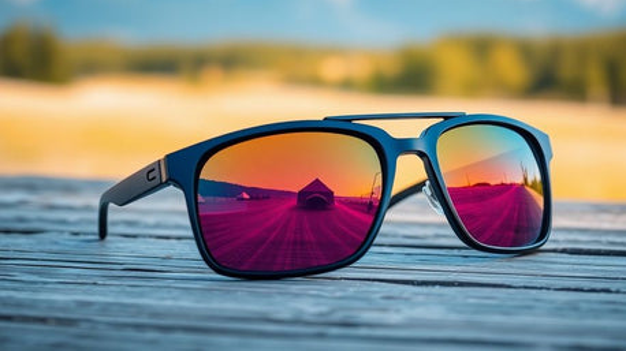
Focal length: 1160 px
Operator: Depth estimate for the mirrored lens at (289, 201), please. No need to be exact. Reply in plain English.
Robot: It's about 363mm away.
Operator: Depth estimate for the sunglasses at (349, 190), please. No need to be exact. Reply in plain English.
Robot: About 376mm.
Operator: Camera-to-black frame at (386, 149) range? No need to be exact. Reply in plain English.
Robot: About 382mm.
Operator: the depth at the temple arm at (131, 190)? No need to be exact. Reply in plain English.
Robot: I'd estimate 385mm.
